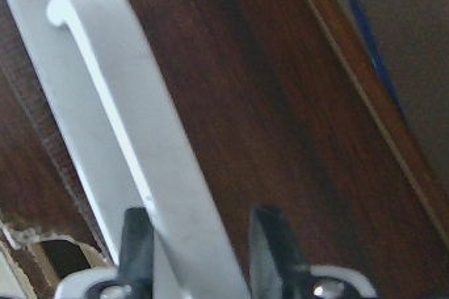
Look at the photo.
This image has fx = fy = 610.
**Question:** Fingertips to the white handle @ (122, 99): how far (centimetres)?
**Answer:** 4.4

